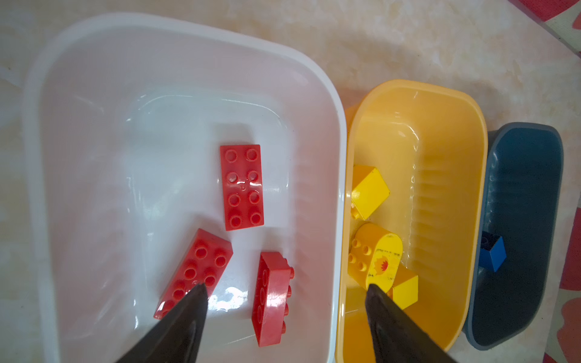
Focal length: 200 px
- Would you need to subtract from the white plastic tub at x=144, y=89's x-coordinate to reach the centre's x? Format: JSON
- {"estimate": "no"}
- Which way must the camera pan, right or left, for the white plastic tub at x=144, y=89 to arrive at the middle of the frame? Format: JSON
- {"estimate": "left"}
